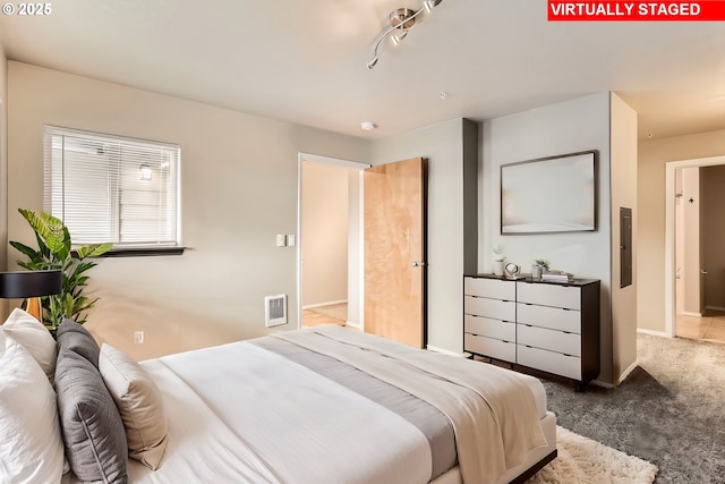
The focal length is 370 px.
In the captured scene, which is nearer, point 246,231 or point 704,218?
point 246,231

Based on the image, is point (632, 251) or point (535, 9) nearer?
point (535, 9)

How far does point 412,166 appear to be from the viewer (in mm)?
4344

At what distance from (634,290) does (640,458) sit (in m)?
2.14

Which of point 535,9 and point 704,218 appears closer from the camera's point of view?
point 535,9

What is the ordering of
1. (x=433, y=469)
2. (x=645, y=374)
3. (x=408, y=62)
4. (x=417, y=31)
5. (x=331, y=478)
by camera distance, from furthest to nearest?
(x=645, y=374)
(x=408, y=62)
(x=417, y=31)
(x=433, y=469)
(x=331, y=478)

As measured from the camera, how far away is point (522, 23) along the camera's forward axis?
221 centimetres

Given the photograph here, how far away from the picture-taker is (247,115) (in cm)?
393

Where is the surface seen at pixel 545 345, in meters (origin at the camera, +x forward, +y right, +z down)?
(3.26, 1.59, 0.90)

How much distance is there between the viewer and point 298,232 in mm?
4324

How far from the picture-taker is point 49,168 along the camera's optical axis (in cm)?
291

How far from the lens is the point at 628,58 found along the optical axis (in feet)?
8.63

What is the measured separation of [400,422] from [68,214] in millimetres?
3084

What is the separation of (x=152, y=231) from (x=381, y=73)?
2.46 m

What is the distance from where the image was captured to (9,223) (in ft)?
9.05

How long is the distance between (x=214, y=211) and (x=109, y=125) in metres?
1.10

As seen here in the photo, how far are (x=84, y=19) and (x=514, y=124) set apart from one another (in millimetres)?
3644

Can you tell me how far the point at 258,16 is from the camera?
2156 mm

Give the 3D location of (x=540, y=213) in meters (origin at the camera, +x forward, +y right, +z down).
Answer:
(3.69, 1.76, -0.28)

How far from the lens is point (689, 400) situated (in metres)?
2.93

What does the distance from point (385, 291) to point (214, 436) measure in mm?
3468

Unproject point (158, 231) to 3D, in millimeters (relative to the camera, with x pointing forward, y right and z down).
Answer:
(3461, -1890, -94)

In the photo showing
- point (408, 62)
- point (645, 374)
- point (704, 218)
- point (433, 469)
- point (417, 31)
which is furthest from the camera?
point (704, 218)
